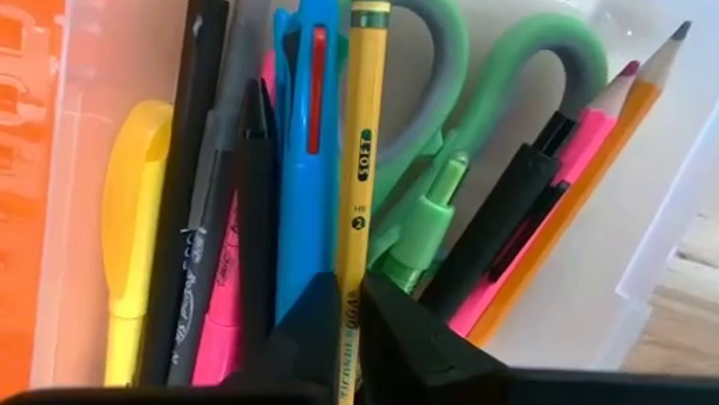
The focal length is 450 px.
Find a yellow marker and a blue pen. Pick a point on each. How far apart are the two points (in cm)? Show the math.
Yellow marker: pixel (135, 174), depth ≈ 11.8 cm
Blue pen: pixel (304, 32), depth ≈ 9.3 cm
Offset in the image plane ≈ 5.2 cm
Depth offset = 11.8 - 9.3 = 2.5 cm
Total distance = sqrt(offset in the image plane^2 + depth offset^2) = sqrt(5.2^2 + 2.5^2) = 5.8 cm
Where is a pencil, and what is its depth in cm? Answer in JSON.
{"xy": [651, 78], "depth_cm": 9.8}
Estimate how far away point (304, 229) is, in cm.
10.2
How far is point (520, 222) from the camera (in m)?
0.107
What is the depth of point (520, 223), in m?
0.107
